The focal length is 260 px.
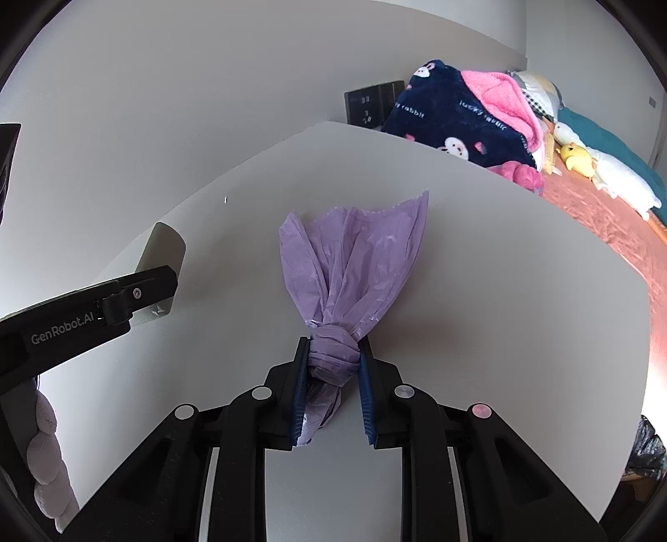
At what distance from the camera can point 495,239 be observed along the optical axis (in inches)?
6.47

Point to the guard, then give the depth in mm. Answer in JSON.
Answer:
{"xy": [165, 250], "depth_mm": 132}

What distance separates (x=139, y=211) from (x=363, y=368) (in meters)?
0.282

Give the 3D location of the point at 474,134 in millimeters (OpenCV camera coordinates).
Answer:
(213, -222, 301)

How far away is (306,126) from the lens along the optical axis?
0.322 m

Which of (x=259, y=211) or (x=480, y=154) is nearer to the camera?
(x=259, y=211)

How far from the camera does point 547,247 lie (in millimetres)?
153

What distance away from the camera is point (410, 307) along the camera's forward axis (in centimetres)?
14.3

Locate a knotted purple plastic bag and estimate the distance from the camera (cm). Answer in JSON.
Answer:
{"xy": [354, 267], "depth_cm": 13.5}

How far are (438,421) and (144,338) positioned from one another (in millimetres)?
196

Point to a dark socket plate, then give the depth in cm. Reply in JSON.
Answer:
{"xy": [371, 109], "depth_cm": 37.6}

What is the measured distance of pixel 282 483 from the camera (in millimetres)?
94

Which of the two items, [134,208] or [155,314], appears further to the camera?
[134,208]

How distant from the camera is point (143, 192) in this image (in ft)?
0.687

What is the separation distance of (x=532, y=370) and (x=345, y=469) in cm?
11.5

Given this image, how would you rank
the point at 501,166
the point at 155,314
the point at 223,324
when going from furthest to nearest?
the point at 501,166
the point at 223,324
the point at 155,314

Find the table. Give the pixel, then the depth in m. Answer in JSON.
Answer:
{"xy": [500, 313], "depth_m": 0.132}

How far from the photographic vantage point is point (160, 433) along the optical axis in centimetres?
5.0

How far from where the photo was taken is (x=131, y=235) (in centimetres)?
22.2

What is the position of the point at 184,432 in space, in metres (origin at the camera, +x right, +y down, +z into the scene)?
(-0.042, 0.042, 0.053)

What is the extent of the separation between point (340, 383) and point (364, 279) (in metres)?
0.054
